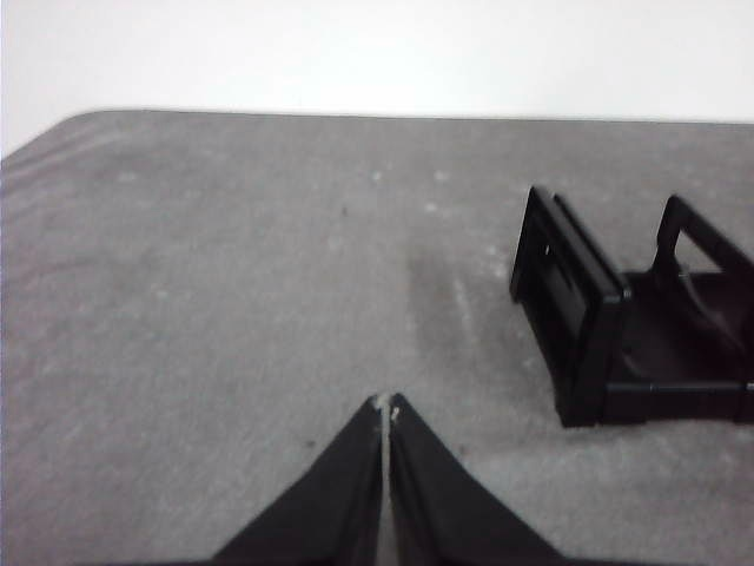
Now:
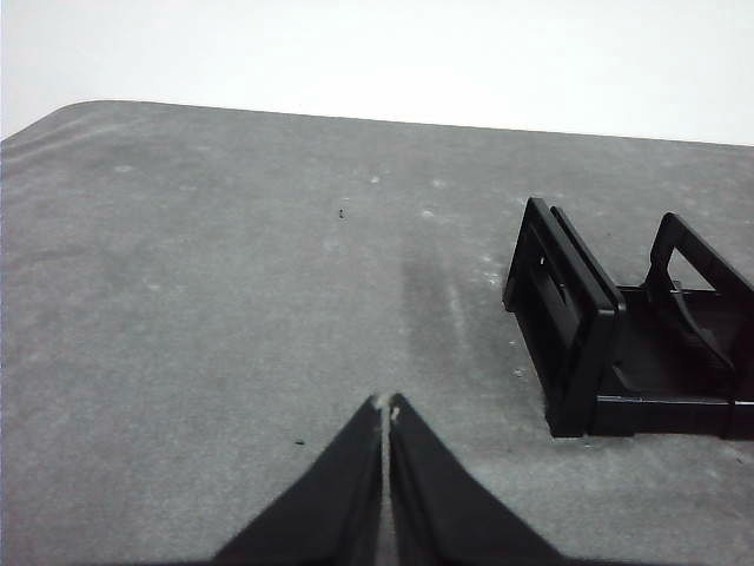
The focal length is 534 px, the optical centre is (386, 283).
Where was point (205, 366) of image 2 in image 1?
[214, 371]
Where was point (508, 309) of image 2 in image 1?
[515, 300]
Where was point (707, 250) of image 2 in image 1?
[713, 233]
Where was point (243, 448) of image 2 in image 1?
[254, 451]
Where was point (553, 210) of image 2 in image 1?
[555, 198]
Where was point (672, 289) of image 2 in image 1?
[679, 273]
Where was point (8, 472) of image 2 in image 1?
[25, 484]
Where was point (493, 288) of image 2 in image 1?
[499, 280]
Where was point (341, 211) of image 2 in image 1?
[344, 210]
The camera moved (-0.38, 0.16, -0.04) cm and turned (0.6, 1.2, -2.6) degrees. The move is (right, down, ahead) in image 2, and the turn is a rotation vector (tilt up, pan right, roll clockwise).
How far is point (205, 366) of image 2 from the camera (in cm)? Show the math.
Same point in image 1: (214, 371)
Lens distortion: small
Without the rotation = (214, 371) rotated by (-0.6, -1.2, 2.6) degrees = (197, 369)
Disparity in x = 197 - 205 = -8 px, too small to triangulate
Estimated depth ≈ 29.4 cm
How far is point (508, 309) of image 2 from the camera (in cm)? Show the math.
Same point in image 1: (515, 300)
Lens distortion: small
Without the rotation = (515, 300) rotated by (-0.6, -1.2, 2.6) degrees = (502, 311)
Disparity in x = 502 - 508 = -6 px, too small to triangulate
Estimated depth ≈ 35.9 cm
